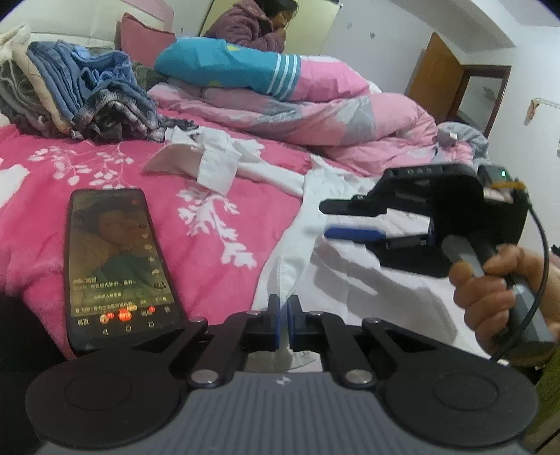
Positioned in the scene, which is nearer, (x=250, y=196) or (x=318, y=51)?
(x=250, y=196)

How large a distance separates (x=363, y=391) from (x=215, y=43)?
879 mm

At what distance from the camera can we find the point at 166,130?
1.575 ft

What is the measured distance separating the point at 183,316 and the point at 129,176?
0.207 m

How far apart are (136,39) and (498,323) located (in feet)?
4.309

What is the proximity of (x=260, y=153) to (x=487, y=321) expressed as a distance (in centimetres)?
51.5

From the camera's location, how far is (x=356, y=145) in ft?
2.548

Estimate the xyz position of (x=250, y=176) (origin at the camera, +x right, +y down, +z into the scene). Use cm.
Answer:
(-4.5, -9.3, 37.4)

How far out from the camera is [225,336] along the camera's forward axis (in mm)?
82

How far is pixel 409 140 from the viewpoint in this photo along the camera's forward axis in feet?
2.872

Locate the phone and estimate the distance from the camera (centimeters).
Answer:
[118,265], 15.0 centimeters

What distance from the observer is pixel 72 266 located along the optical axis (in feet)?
0.425

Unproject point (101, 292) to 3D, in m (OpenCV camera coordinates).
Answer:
(-0.109, 0.031, 0.129)

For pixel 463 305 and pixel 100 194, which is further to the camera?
pixel 100 194

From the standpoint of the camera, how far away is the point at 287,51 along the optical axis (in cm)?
176.4

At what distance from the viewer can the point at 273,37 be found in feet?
2.957

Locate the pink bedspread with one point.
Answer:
[149, 194]

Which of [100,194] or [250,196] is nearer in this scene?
[100,194]

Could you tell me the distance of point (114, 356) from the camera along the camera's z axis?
0.061 m

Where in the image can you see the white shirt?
(368, 280)
